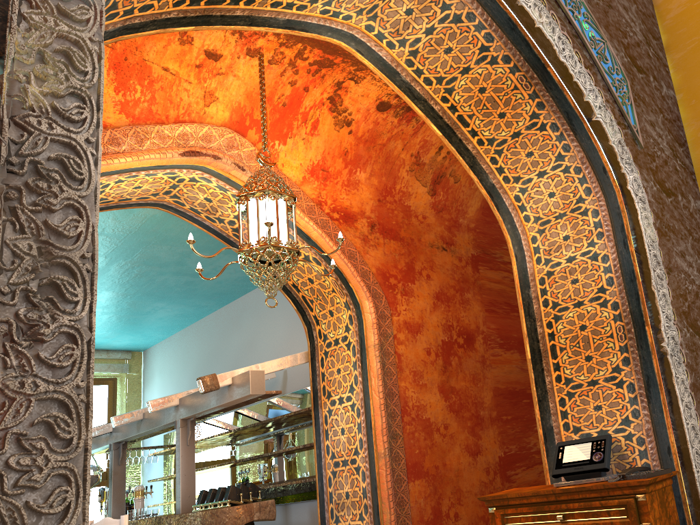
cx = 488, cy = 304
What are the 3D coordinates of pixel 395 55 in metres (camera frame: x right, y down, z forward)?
(-0.74, -1.85, 4.32)

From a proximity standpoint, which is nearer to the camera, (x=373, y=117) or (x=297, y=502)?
(x=373, y=117)

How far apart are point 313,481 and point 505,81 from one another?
569 cm

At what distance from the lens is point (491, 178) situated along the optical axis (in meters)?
5.02

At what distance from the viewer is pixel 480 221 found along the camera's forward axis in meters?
8.40

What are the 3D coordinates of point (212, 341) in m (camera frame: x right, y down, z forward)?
(-4.77, 0.64, 10.00)

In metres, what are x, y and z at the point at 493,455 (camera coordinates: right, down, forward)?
(0.07, 1.94, 7.45)

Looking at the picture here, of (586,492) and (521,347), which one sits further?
(521,347)

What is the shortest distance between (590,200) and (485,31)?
1.52 meters

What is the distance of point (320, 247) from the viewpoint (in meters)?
6.30

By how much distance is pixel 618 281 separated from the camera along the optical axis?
4.53 m

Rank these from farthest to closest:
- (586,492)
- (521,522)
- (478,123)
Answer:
1. (478,123)
2. (521,522)
3. (586,492)

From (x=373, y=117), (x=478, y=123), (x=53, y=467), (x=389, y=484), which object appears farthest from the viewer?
(x=373, y=117)

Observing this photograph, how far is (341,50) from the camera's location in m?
5.49

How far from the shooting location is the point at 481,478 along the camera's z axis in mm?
7178

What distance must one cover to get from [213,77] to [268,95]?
0.53m

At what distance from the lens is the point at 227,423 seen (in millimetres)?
9249

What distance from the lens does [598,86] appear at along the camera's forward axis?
482 centimetres

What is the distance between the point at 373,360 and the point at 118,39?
3.93 m

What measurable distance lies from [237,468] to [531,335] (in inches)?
242

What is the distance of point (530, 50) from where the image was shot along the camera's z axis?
4.14 metres

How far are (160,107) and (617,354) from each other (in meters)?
4.46

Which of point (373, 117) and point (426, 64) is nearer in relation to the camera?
point (426, 64)
